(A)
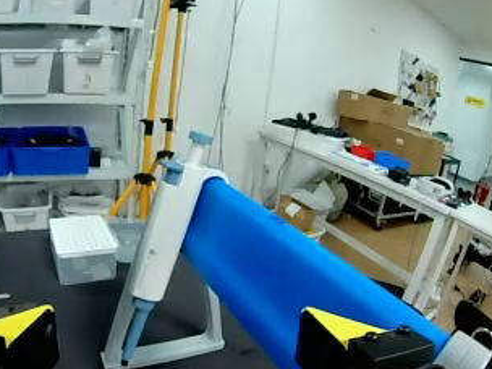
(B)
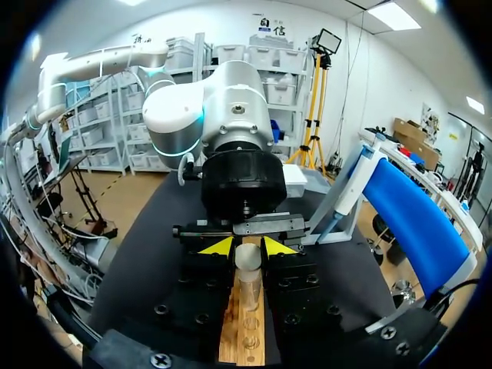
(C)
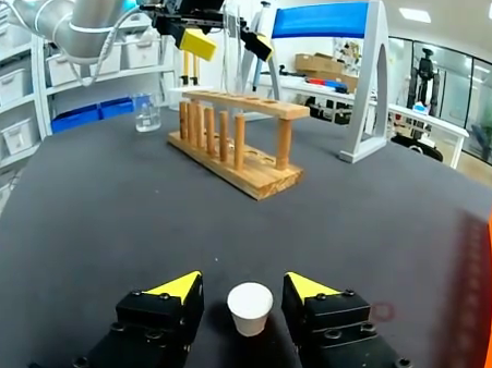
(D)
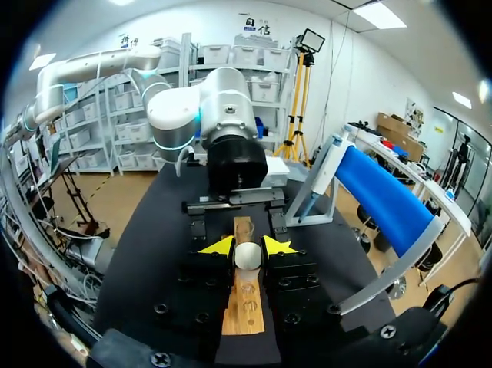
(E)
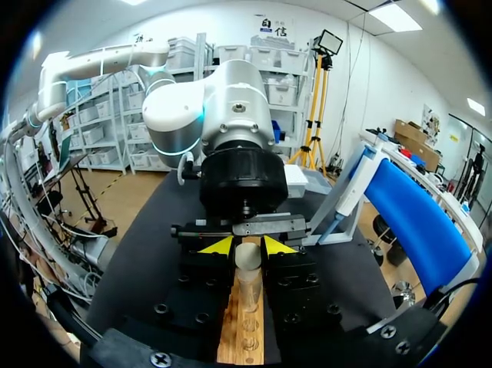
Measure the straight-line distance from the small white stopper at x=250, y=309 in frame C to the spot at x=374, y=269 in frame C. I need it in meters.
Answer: 0.1 metres
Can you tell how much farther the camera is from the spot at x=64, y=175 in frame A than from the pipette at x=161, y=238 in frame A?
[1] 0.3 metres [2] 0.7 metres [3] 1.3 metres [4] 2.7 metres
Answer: [3] 1.3 metres
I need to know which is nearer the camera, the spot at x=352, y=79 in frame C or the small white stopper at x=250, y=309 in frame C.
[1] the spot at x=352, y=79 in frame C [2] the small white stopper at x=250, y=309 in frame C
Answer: [2] the small white stopper at x=250, y=309 in frame C
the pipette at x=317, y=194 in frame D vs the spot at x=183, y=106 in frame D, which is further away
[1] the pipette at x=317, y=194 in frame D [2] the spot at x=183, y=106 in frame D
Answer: [1] the pipette at x=317, y=194 in frame D
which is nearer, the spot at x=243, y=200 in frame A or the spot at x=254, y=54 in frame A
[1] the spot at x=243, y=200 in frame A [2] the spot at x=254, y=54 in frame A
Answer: [1] the spot at x=243, y=200 in frame A
